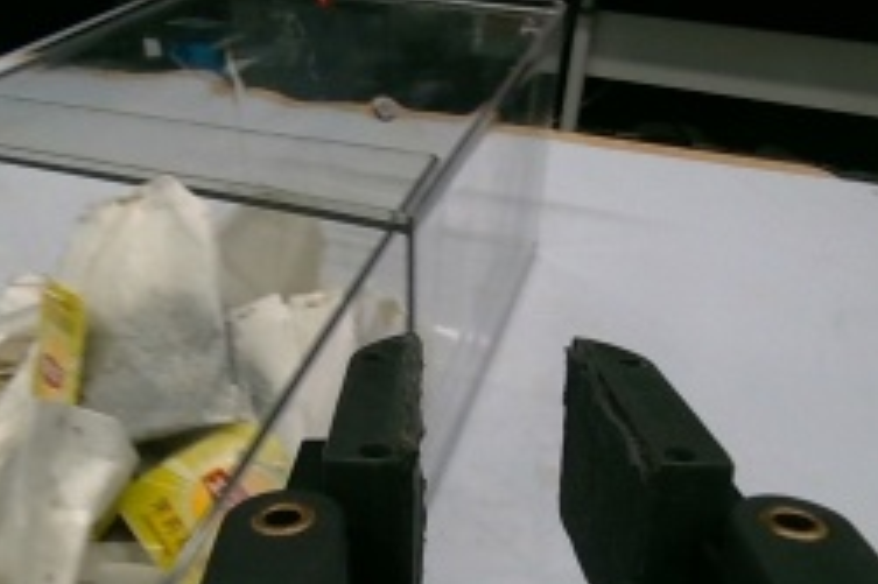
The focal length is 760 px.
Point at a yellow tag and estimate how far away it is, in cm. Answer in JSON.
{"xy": [61, 316], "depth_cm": 16.5}
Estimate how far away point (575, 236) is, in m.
0.374
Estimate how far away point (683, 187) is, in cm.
41.8
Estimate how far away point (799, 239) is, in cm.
37.6
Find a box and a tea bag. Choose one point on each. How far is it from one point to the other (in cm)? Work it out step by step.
Box: pixel (334, 103), depth ≈ 33.8 cm
Tea bag: pixel (138, 267), depth ≈ 16.4 cm
Offset in the image plane ≈ 10.1 cm
Depth offset = 33.8 − 16.4 = 17.4 cm
Total distance = √(offset in the image plane² + depth offset²) = √(10.1² + 17.4²) = 20.1 cm
